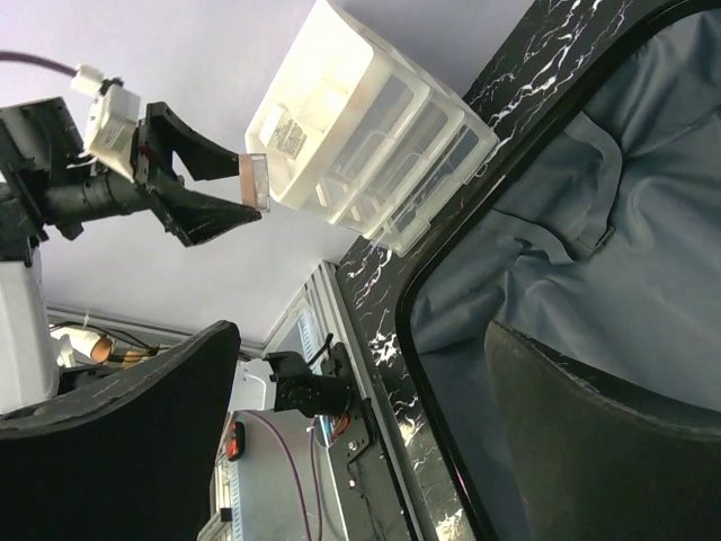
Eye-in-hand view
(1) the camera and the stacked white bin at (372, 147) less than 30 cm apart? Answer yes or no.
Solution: no
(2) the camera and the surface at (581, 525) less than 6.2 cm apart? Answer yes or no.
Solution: no
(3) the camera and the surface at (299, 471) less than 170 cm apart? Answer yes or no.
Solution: yes
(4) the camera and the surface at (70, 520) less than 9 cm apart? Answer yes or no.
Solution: yes
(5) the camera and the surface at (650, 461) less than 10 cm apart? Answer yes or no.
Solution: yes
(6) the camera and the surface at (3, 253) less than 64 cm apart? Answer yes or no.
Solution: yes
